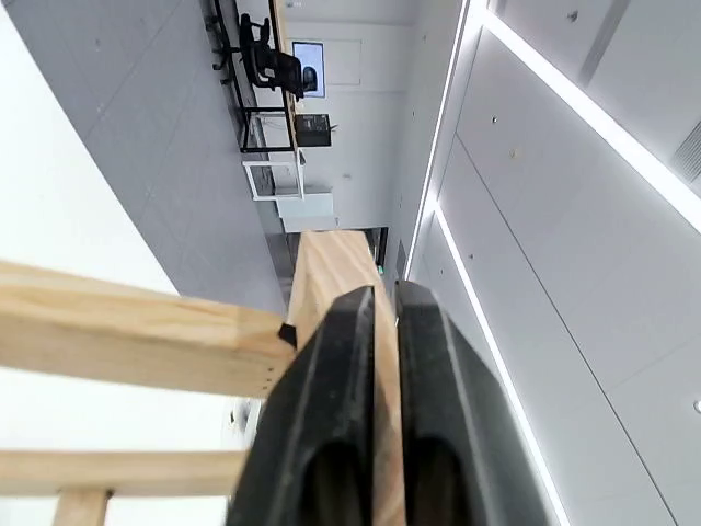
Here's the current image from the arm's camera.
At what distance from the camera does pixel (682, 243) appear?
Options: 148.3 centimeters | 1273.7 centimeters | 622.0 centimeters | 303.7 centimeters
148.3 centimeters

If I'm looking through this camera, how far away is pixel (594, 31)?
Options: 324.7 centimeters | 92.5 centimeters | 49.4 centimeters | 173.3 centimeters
173.3 centimeters

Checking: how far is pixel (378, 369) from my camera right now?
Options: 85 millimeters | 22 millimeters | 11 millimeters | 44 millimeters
85 millimeters

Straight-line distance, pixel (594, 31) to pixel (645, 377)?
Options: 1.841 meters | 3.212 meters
1.841 meters

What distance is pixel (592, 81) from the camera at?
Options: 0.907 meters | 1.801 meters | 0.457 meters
1.801 meters

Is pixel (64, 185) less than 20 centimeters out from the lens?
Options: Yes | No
No

